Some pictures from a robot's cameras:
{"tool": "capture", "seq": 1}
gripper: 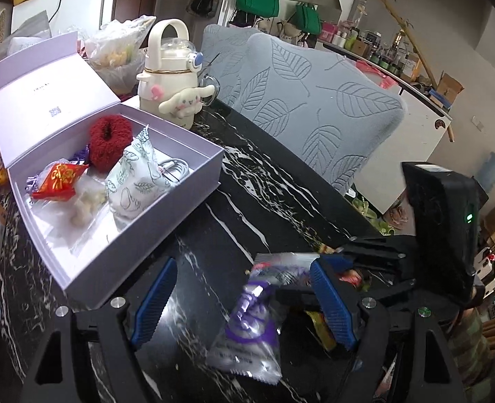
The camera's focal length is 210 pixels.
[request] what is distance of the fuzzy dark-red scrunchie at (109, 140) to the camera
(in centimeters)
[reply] 22.9 centimeters
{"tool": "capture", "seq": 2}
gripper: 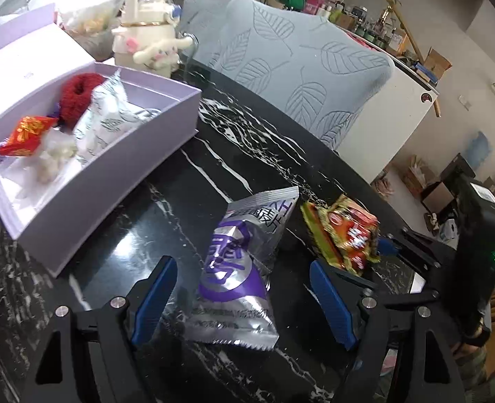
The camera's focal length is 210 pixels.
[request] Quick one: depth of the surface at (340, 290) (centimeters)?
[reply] 8.4 centimeters
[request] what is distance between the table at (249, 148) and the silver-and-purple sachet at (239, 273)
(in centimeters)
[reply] 17.7 centimeters
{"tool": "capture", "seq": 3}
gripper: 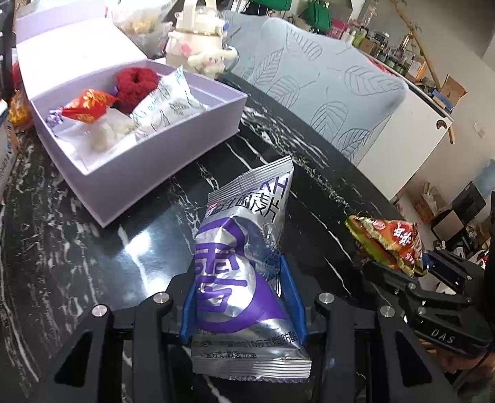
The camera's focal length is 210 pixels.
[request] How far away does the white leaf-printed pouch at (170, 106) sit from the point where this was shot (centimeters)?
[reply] 17.9 centimeters
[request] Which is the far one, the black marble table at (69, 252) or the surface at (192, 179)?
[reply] The surface at (192, 179)
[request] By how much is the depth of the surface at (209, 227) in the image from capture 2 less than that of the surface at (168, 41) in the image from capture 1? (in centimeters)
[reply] 4.8 centimeters
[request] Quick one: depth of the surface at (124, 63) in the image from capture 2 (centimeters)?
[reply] 21.3 centimeters
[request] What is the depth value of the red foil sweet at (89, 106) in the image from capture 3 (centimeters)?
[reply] 15.4 centimeters
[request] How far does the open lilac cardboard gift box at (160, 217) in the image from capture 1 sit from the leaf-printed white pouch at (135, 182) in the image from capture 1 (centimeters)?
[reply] 3.9 centimeters
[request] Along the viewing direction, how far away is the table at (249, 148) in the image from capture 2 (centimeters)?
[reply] 25.4 centimeters
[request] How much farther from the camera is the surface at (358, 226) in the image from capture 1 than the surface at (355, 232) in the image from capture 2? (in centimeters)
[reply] 14.5 centimeters
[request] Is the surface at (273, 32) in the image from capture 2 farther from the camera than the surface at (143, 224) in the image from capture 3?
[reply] Yes
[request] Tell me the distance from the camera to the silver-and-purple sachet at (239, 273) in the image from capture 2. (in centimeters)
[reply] 11.0 centimeters
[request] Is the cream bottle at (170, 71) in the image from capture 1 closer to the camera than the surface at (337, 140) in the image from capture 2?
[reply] Yes
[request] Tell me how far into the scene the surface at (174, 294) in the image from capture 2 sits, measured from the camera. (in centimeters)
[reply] 13.4 centimeters
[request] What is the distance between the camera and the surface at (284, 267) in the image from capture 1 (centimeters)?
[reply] 16.5 centimeters
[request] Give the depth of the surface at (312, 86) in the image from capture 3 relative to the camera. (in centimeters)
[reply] 45.3 centimeters
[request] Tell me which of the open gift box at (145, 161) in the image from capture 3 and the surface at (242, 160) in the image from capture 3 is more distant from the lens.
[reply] The surface at (242, 160) in the image from capture 3
